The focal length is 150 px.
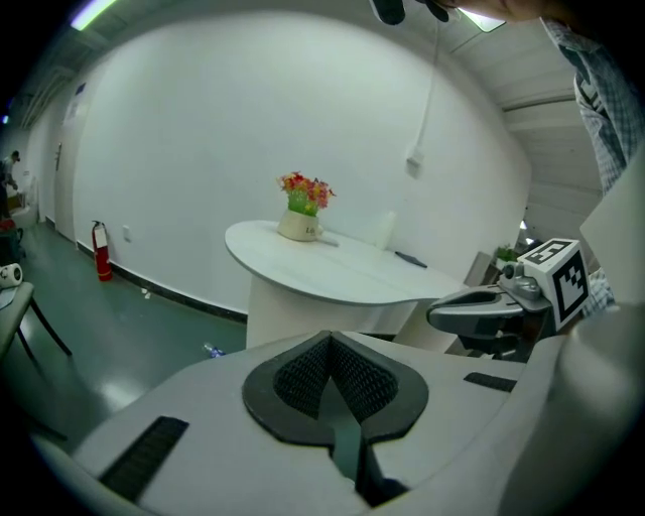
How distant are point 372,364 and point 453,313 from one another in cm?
12.9

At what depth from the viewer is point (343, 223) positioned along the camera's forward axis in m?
0.797

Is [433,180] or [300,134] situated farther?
[433,180]

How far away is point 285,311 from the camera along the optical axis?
0.311m

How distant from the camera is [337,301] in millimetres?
216

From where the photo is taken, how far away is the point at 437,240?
2.995ft

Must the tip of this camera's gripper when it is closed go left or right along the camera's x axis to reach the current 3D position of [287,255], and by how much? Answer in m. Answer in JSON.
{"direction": "left", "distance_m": 0.087}

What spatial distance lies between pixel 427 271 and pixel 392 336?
2.420 feet

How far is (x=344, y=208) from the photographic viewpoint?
77.1 cm

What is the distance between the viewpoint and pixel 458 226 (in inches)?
35.54

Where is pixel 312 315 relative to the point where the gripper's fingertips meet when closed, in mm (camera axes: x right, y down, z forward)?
(-35, 67, 191)

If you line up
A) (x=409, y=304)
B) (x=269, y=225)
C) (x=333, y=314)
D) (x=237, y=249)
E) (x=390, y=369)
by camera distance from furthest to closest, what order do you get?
(x=409, y=304) → (x=269, y=225) → (x=333, y=314) → (x=237, y=249) → (x=390, y=369)

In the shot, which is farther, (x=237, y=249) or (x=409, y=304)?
(x=409, y=304)

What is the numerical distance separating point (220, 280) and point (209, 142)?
30.32 inches

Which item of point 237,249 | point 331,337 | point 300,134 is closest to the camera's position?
point 331,337

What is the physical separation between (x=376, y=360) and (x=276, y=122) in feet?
3.006

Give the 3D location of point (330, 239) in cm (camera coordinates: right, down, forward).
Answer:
(1.5, -6.6, 56.0)

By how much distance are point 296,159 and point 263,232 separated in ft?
1.566

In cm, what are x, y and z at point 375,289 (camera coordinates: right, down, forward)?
(9.6, 6.4, 28.8)

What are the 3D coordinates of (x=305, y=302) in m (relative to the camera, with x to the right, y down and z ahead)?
(-0.040, 0.090, 0.292)

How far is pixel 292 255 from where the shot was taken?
317 millimetres

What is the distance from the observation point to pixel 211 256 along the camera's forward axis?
0.753 m

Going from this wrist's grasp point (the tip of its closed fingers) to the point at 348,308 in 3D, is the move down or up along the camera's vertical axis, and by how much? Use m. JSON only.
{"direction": "down", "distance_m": 0.055}

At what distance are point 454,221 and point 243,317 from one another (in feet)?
5.226

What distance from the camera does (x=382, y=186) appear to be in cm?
75.7

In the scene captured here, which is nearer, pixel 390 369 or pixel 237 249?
pixel 390 369

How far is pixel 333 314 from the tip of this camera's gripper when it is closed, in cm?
20.6
